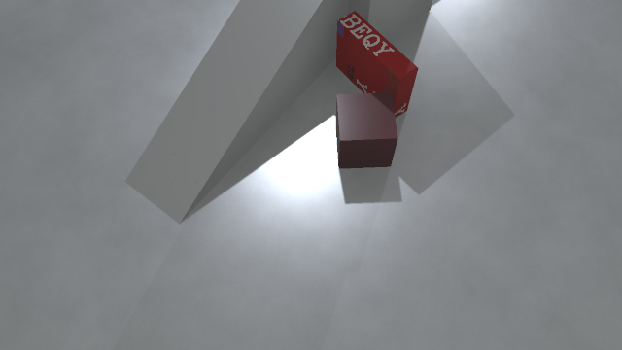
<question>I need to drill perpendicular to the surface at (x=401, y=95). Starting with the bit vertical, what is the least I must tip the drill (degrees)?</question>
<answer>90</answer>
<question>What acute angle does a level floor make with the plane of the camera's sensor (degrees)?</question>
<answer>28</answer>
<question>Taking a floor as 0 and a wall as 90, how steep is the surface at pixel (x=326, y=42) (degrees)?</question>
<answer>90</answer>
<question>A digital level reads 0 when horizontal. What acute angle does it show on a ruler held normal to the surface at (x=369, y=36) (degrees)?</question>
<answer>90</answer>
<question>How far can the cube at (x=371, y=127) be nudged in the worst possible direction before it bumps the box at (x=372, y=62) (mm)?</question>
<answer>4</answer>
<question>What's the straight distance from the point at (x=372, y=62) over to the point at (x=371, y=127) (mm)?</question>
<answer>50</answer>
